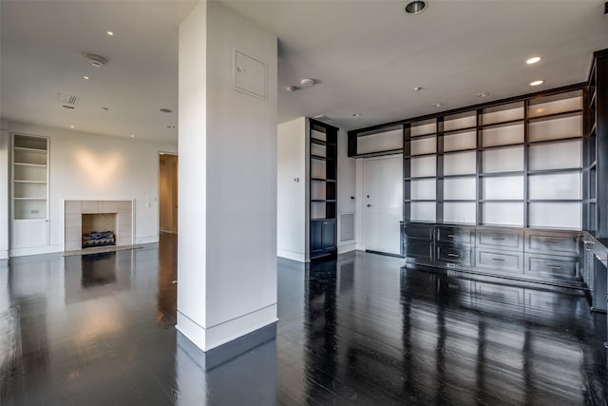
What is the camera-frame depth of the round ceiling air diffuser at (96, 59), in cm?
310.4
